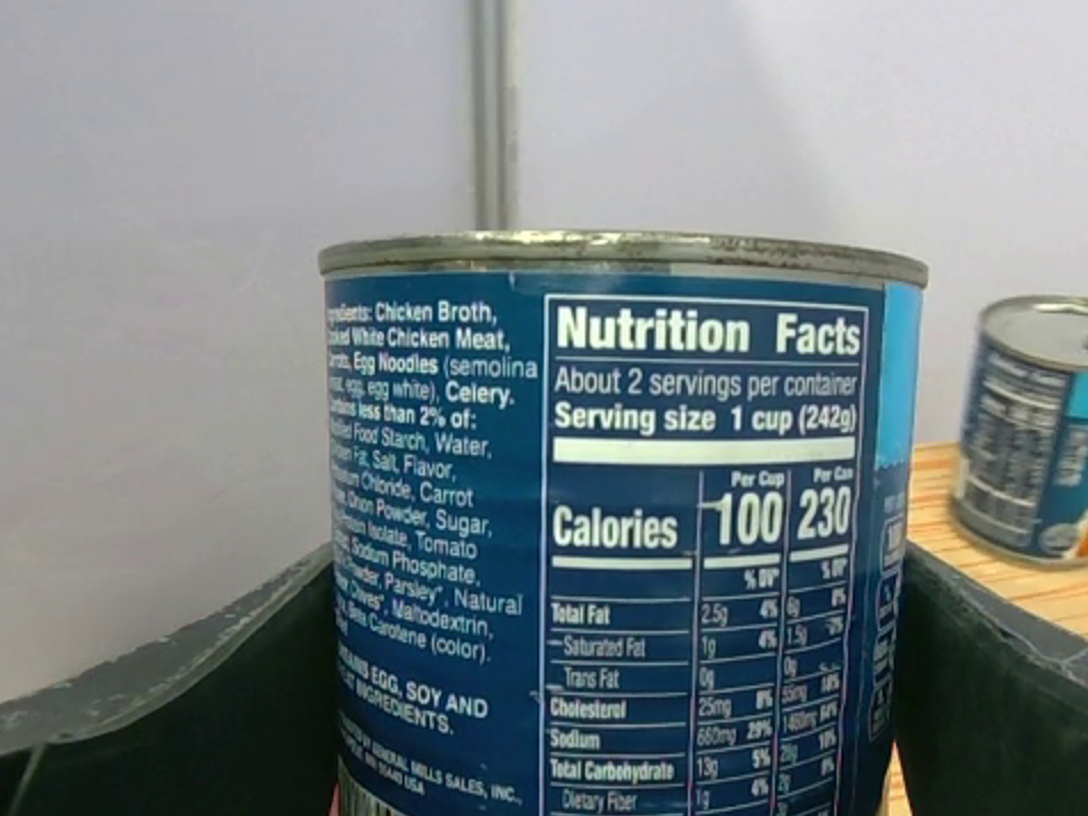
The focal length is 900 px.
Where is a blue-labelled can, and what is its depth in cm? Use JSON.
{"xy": [622, 449], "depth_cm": 8.9}
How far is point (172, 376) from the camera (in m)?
0.726
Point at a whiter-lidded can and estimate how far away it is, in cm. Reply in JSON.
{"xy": [1070, 369], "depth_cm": 38.4}
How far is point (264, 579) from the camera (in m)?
0.856
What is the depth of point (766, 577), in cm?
9.5
